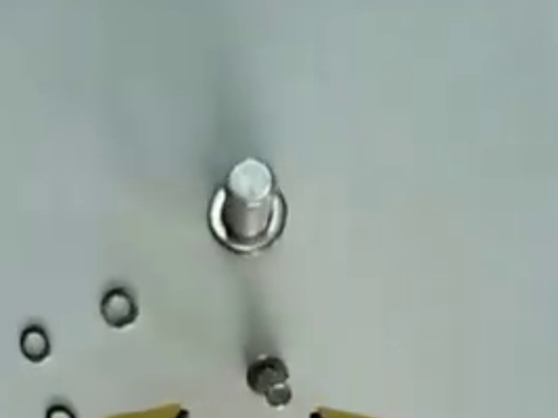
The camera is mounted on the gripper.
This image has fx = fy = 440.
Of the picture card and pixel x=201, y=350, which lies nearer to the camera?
No picture card in view.

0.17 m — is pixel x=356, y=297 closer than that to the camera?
No.

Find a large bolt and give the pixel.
x=247, y=199

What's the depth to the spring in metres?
Not visible.

